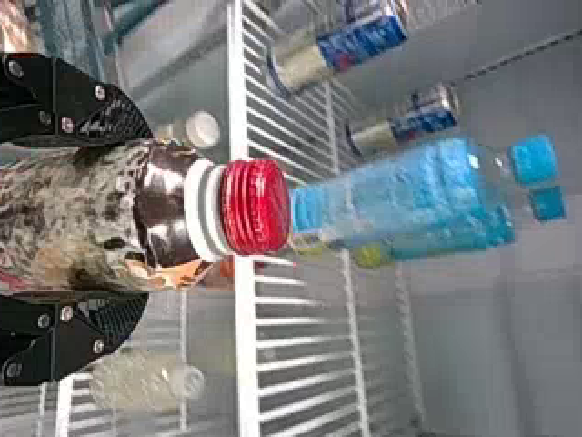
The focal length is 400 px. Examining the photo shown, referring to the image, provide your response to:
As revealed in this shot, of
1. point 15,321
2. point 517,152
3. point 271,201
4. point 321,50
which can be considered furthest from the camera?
point 321,50

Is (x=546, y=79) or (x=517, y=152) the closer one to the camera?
(x=517, y=152)

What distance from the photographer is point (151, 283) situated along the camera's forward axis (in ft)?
0.459

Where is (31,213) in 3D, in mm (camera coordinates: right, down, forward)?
(-99, -2, 147)

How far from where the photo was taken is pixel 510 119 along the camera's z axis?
534 mm

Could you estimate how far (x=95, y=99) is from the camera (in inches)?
5.21

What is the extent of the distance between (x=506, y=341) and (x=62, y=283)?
1.702 ft

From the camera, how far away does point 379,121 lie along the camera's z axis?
0.473m

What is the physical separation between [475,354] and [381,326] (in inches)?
4.98

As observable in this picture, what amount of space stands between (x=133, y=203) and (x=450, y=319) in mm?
514

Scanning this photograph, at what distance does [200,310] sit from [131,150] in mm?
512

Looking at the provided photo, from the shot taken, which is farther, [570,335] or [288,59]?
[570,335]

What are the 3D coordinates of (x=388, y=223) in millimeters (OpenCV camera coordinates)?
(73, 3, 301)

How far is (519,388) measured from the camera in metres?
0.486

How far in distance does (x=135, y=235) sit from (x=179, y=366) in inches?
12.76

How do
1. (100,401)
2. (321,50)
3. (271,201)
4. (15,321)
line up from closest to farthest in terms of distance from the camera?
(15,321)
(271,201)
(321,50)
(100,401)

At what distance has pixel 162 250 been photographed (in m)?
0.130

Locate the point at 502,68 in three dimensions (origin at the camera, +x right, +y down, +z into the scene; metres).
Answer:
(0.288, -0.204, 0.543)

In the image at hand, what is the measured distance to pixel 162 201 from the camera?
0.421ft

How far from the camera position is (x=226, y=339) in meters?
0.637

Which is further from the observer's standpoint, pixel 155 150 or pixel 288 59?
pixel 288 59

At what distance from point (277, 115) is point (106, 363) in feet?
1.107

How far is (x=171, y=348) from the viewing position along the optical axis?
0.562 m
